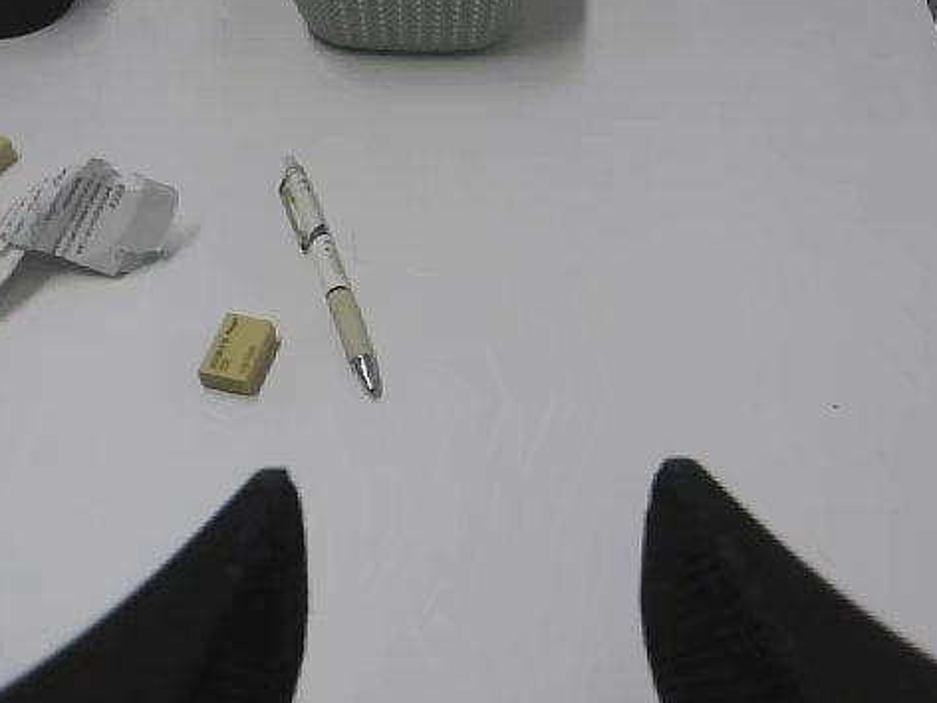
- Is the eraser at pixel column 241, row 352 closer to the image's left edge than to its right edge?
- Yes
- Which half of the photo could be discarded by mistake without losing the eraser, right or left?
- Right
